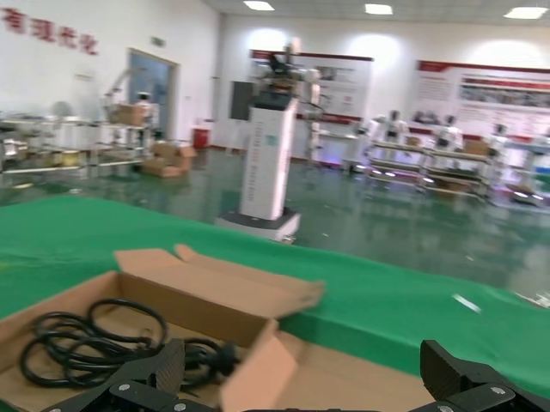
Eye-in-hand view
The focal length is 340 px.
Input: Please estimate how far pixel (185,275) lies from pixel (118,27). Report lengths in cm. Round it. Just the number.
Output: 566
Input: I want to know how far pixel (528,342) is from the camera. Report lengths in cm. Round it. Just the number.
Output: 51
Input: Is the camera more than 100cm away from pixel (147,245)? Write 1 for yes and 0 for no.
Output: 0
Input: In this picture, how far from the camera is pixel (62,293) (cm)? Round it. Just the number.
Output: 40
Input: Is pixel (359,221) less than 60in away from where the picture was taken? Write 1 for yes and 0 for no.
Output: 0
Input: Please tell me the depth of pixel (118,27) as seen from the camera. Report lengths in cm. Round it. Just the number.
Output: 494
